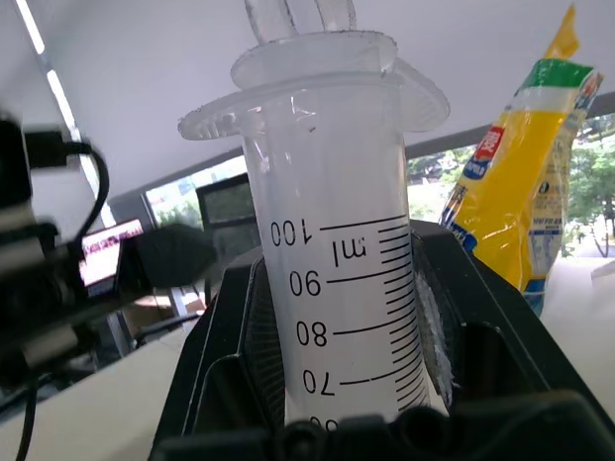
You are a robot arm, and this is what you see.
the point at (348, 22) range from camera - 8 cm
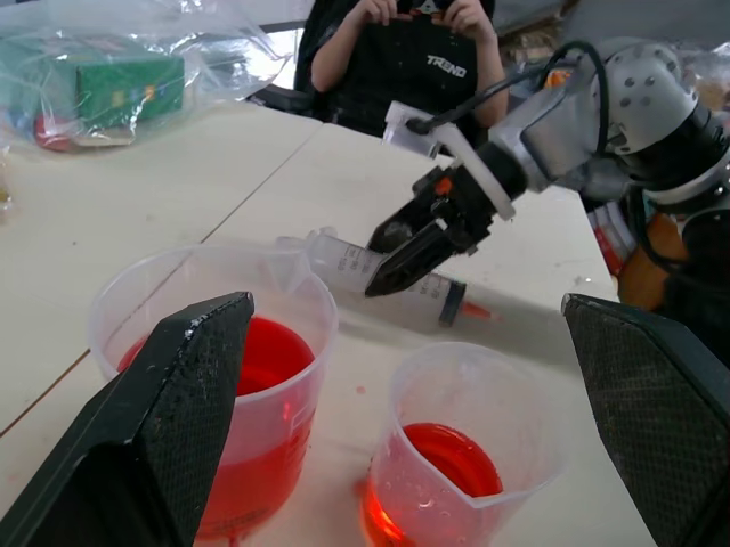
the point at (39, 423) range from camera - 23 cm
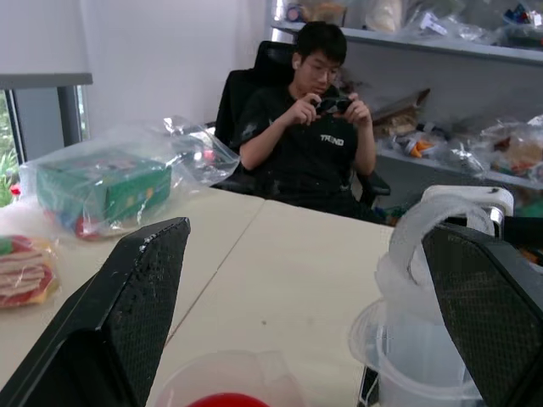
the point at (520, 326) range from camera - 6 cm
